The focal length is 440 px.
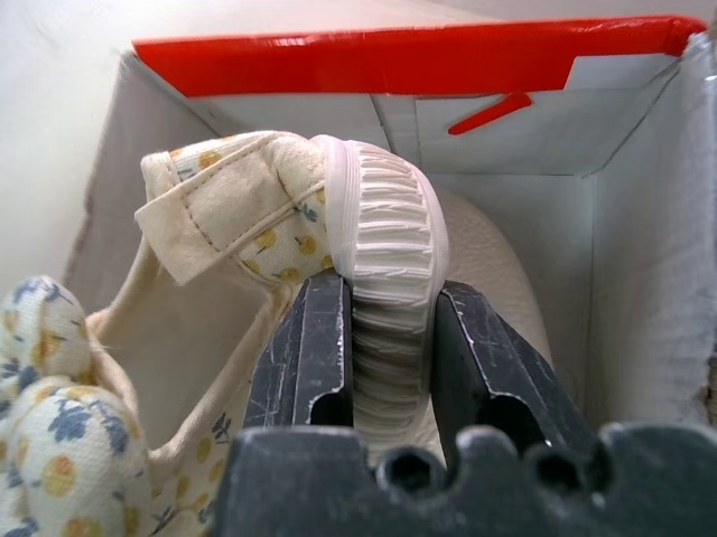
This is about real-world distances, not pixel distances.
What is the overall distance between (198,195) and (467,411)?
0.235ft

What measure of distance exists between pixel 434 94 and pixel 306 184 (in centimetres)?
7.2

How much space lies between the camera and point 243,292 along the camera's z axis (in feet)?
0.368

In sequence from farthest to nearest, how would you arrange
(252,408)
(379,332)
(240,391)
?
(240,391)
(379,332)
(252,408)

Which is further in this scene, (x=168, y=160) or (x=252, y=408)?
(x=168, y=160)

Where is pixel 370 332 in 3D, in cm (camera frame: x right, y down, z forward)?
(0.3, 1.2, 8.1)

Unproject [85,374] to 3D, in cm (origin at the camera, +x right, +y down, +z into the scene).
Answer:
(-5.7, 2.2, 9.3)

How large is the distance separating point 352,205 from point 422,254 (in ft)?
0.055

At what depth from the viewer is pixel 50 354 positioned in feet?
0.302

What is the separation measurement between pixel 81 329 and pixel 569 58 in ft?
0.446

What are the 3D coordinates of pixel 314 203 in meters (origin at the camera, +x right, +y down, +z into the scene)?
(-0.008, -0.014, 0.093)

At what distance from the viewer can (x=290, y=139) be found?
0.099 m

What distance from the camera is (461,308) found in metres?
0.074

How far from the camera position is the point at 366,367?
3.25 inches

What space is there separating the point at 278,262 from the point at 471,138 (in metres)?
0.100

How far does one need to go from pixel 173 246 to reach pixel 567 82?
0.116 meters

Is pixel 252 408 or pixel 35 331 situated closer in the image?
pixel 252 408

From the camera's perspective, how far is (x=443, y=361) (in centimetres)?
7.5

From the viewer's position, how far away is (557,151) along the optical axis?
0.547 feet

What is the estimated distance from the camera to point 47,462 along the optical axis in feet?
0.235

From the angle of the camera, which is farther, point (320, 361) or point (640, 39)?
point (640, 39)

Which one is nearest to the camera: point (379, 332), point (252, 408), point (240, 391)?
point (252, 408)

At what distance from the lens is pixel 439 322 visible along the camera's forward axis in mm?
78
